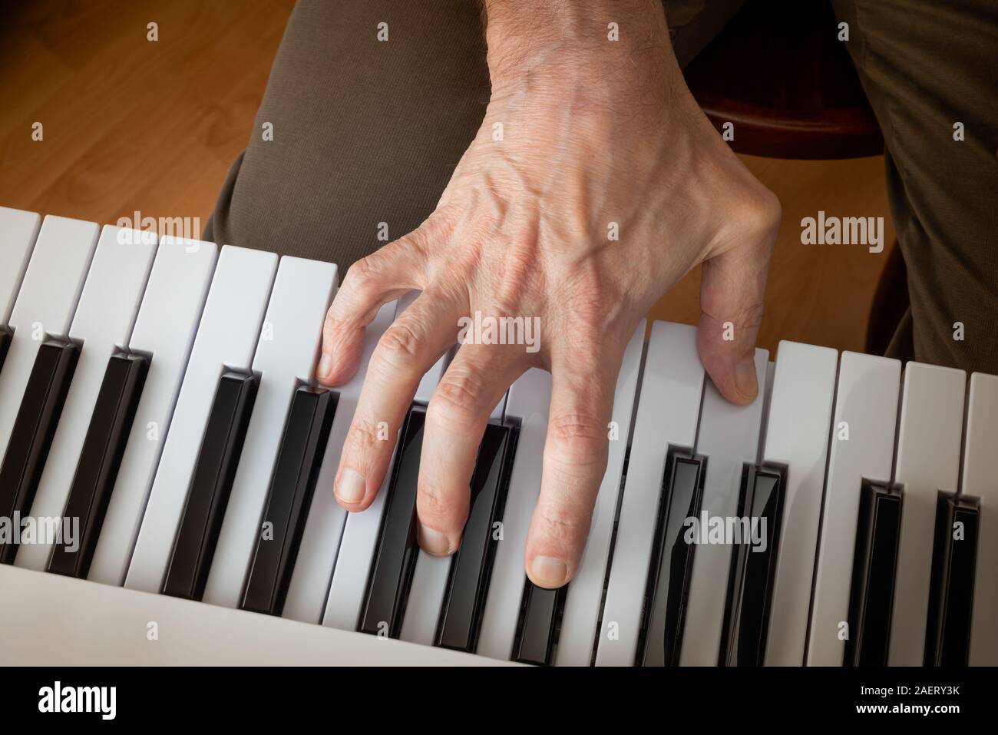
farther one between the chair leg and the white piano key at (x=269, y=412):
The chair leg.
farther of the black piano key at (x=289, y=498) and point (x=128, y=187):
Point (x=128, y=187).
the chair leg at (x=887, y=302) / the black piano key at (x=289, y=498) distance:
381 mm.
point (x=890, y=586) depth from viewpoint:
355 mm.
estimated depth of point (x=807, y=510):
364 mm.
